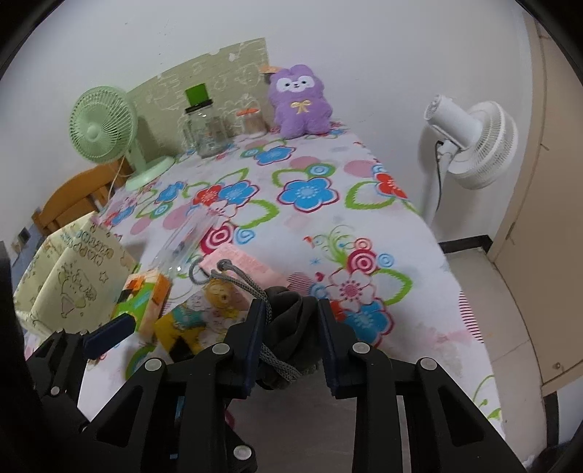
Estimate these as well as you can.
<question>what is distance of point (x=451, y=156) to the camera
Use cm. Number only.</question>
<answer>46.3</answer>
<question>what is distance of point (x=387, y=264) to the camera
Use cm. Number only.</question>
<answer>18.5</answer>
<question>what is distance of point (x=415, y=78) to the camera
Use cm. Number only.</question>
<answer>44.1</answer>
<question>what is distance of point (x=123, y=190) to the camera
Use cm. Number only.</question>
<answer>53.1</answer>
